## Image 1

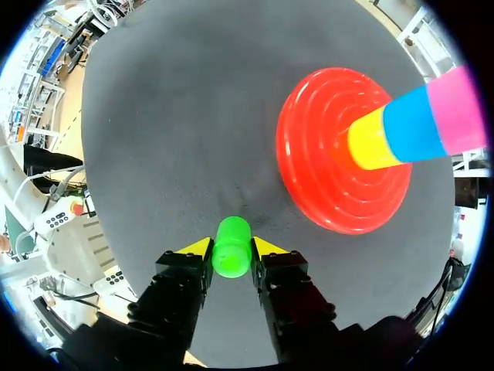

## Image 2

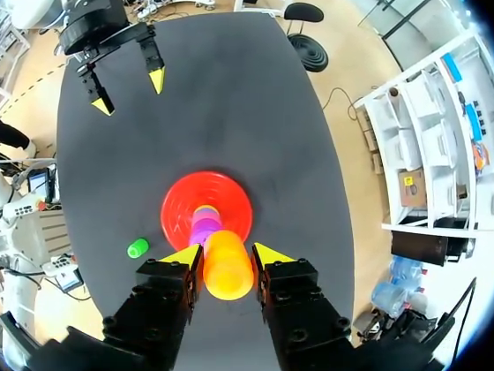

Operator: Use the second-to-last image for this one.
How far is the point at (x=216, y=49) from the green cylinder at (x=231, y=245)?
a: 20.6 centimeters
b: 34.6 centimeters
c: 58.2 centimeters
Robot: a
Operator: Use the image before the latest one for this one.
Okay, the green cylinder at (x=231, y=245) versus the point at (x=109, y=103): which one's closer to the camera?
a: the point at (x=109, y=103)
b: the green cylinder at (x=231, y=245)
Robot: b
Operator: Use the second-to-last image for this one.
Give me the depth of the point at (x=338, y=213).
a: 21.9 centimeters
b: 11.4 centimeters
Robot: b
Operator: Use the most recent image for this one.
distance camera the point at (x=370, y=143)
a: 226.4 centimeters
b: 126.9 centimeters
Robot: b
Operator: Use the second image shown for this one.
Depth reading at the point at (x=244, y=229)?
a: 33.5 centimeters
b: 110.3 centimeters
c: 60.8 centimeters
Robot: a
